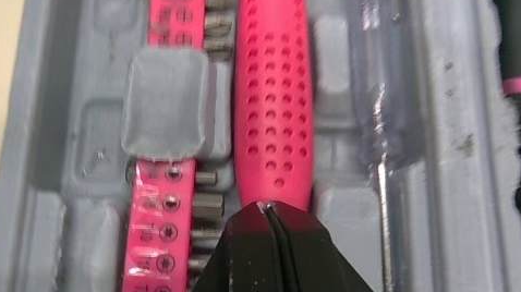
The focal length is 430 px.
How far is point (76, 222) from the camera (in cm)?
10.9
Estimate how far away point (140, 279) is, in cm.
10.3
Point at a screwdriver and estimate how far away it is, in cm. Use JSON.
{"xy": [372, 71], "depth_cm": 11.9}
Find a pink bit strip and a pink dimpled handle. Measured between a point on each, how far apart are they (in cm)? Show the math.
Pink bit strip: pixel (161, 232), depth ≈ 10.6 cm
Pink dimpled handle: pixel (275, 80), depth ≈ 11.2 cm
Offset in the image plane ≈ 4.9 cm
Depth offset = 11.2 - 10.6 = 0.6 cm
Total distance = √(offset in the image plane² + depth offset²) = √(4.9² + 0.6²) = 4.9 cm
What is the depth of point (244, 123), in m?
0.112
